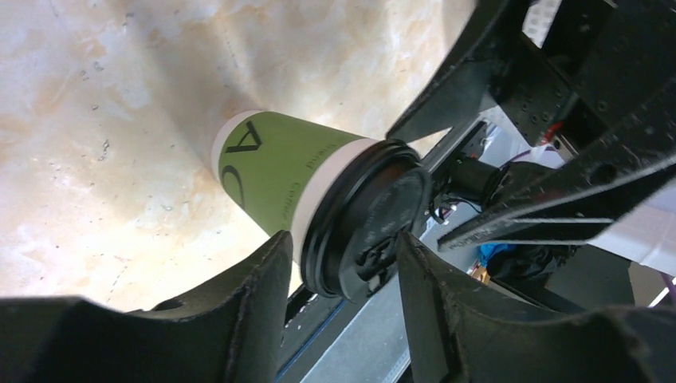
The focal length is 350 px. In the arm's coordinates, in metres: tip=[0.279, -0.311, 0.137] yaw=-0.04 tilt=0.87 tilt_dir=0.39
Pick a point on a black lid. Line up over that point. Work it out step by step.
Black lid: pixel (376, 197)
Where the gripper would land: (332, 229)
Error right in the picture ≈ 0.018 m
Error up in the picture ≈ 0.013 m
Picture right, in the arm's axes = (cos(yaw), sin(yaw)) = (cos(-0.04), sin(-0.04)) = (0.999, -0.040)
Picture up, in the arm's axes = (-sin(yaw), cos(yaw)) = (0.040, 0.999)
Move = error right * picture right + error up * picture up = 0.018 * (0.999, -0.040) + 0.013 * (0.040, 0.999) = (0.019, 0.012) m
New position = tip + move = (0.279, -0.311) + (0.019, 0.012) = (0.298, -0.299) m
Distance to move = sqrt(0.019^2 + 0.012^2) = 0.022 m
Lined up already (within 0.02 m)? 0.022 >= 0.02, so no
